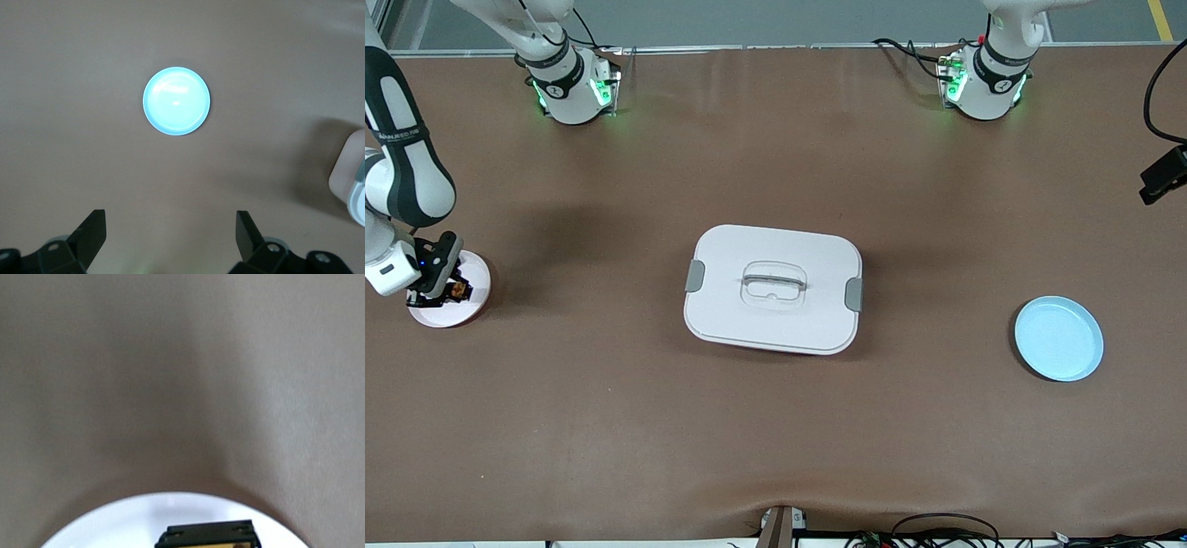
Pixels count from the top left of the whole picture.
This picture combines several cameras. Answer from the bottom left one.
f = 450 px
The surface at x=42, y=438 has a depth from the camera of 24.1cm.
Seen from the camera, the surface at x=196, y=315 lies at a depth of 22.9cm.
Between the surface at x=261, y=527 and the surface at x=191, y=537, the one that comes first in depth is the surface at x=191, y=537.
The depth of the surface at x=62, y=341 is 23.6cm.
